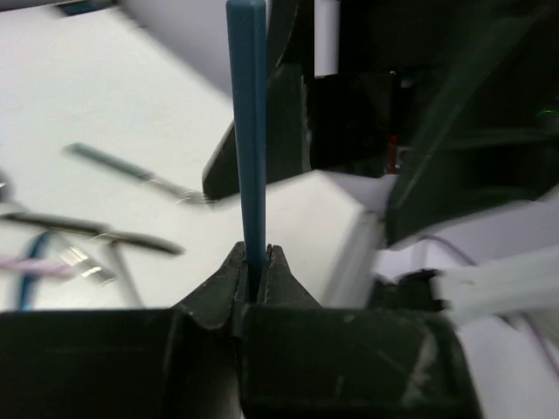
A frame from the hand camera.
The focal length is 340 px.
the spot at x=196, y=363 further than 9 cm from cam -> Nope
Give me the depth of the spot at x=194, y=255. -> 48.1 cm
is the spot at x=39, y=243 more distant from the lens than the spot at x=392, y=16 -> Yep
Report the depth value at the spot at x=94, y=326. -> 3.3 cm
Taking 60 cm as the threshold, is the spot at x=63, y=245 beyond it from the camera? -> Nope
